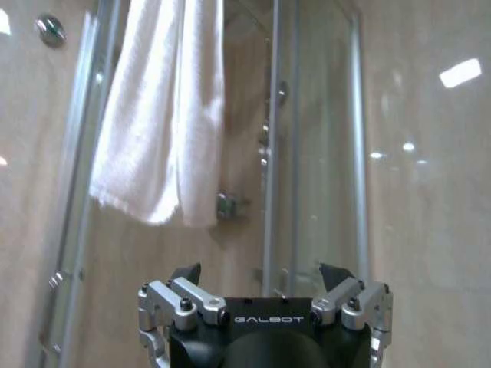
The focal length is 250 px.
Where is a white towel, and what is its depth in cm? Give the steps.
Pixel: (156, 172)
Opposite edges: (107, 106), (222, 114)
Span in pixels = sqrt((222 - 107)^2 + (114 - 106)^2) = 115 px
True span: about 21.8 cm
Distance from the camera = focal length * true span / span in pixels = 250 * 21.8 / 115 = 47.4 cm
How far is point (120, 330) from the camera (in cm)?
111.7
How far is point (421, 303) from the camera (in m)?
0.720
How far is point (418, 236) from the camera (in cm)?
74.6
